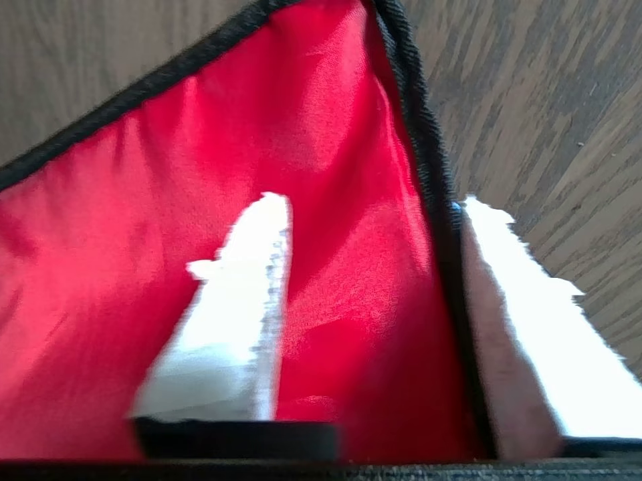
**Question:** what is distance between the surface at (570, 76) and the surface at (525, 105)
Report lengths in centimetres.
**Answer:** 1.9

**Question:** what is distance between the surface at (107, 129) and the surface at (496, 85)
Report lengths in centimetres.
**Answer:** 19.1

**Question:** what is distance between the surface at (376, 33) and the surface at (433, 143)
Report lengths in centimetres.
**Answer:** 5.3

